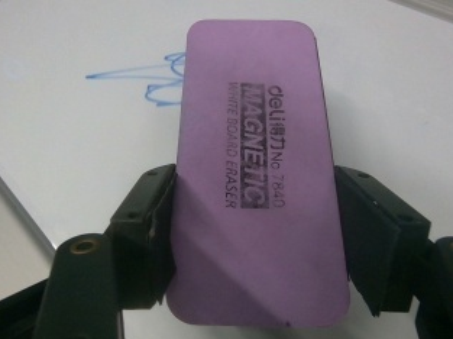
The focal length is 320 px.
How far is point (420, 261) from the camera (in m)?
0.067
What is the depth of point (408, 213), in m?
0.069
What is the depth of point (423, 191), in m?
0.138
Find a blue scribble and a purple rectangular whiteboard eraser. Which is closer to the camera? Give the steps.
Blue scribble: pixel (165, 81), depth ≈ 18.8 cm
Purple rectangular whiteboard eraser: pixel (259, 277), depth ≈ 8.4 cm
Comparison: 8.4 < 18.8
Closer to the camera: purple rectangular whiteboard eraser
